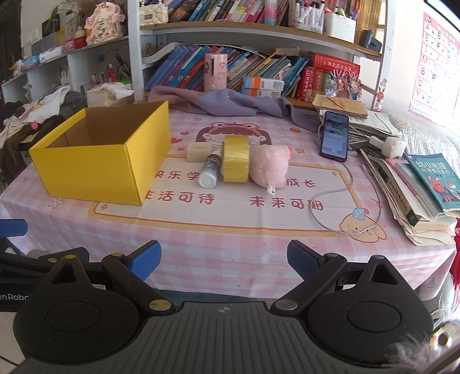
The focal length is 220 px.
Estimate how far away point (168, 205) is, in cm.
35.5
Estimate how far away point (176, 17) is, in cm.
59.9
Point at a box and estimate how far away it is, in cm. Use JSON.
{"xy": [106, 155], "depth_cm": 28.3}
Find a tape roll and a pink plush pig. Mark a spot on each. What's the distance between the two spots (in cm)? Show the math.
Tape roll: at (235, 161), depth: about 35.9 cm
Pink plush pig: at (269, 161), depth: about 35.5 cm
Difference across the image: about 5.7 cm
Depth difference = 35.9 - 35.5 = 0.4 cm
Straight-line distance = sqrt(difference across the image^2 + depth difference^2) = sqrt(5.7^2 + 0.4^2) = 5.7 cm
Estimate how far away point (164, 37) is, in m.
0.813
